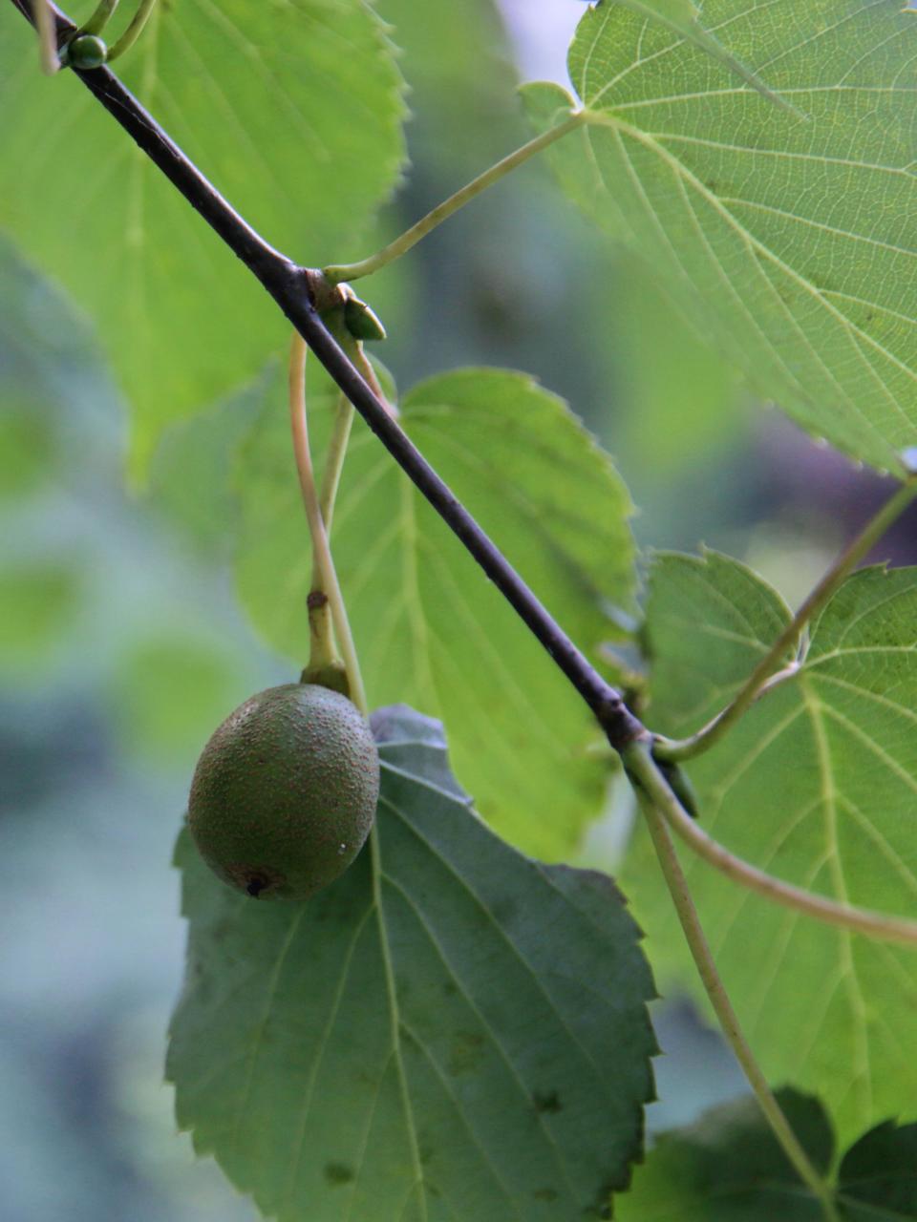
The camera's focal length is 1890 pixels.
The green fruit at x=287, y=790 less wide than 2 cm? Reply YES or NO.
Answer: NO
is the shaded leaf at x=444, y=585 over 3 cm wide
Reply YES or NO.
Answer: YES
